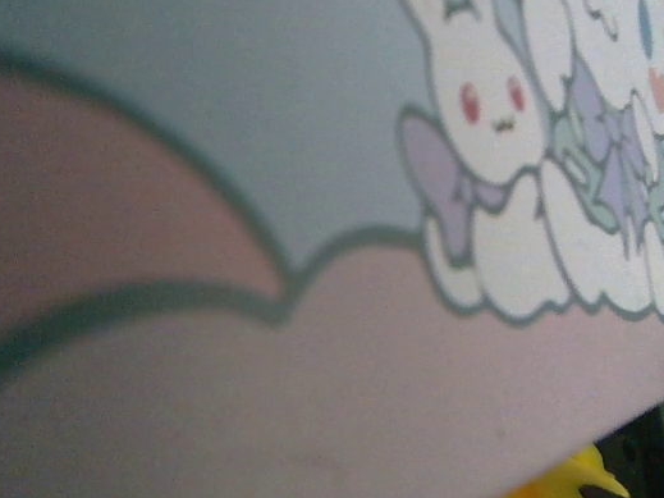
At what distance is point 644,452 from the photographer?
134mm

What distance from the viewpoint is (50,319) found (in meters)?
0.024

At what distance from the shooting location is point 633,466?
13.1cm

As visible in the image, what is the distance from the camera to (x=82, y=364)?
0.080ft

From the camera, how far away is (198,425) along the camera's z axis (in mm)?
27
